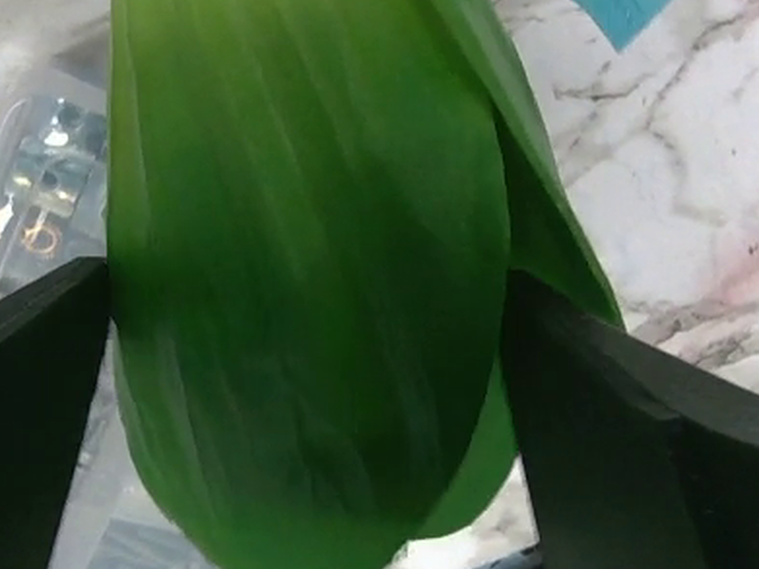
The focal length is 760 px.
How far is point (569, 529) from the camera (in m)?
0.074
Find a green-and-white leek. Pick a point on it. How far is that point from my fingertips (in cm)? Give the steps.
Where the fingertips would meet: pixel (296, 289), depth ≈ 14.9 cm
Green-and-white leek: pixel (305, 222), depth ≈ 11.6 cm
Ahead = object depth - fingertip depth = 11.6 - 14.9 = -3.3 cm
Right of the fingertips ≈ 0.3 cm
Down from the fingertips ≈ -1.4 cm
Total distance = √(ahead² + right² + down²) = √((-3.3)² + 0.3² + (-1.4)²) = 3.6 cm
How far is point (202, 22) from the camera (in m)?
0.114
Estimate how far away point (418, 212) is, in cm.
11.5
